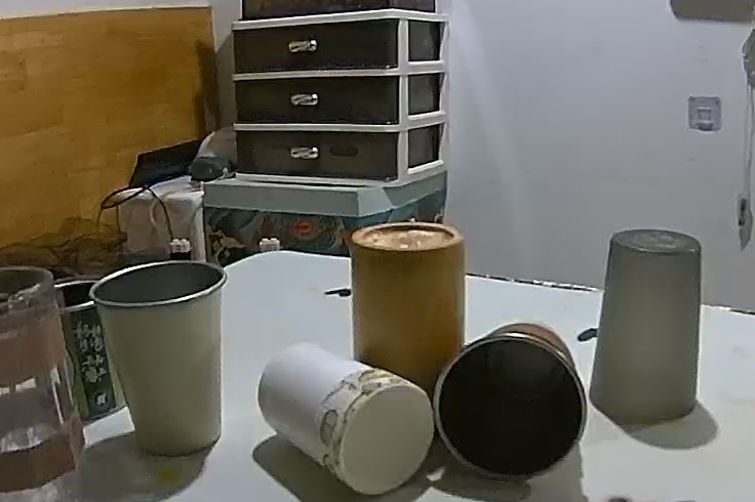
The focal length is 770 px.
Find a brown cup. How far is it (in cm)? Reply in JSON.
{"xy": [404, 268], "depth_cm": 44.1}
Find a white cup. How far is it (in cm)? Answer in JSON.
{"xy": [359, 421], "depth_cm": 39.0}
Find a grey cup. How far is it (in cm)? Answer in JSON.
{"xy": [644, 379], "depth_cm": 47.6}
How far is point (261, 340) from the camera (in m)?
0.634
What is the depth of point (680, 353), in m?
0.473
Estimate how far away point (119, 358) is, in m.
0.429
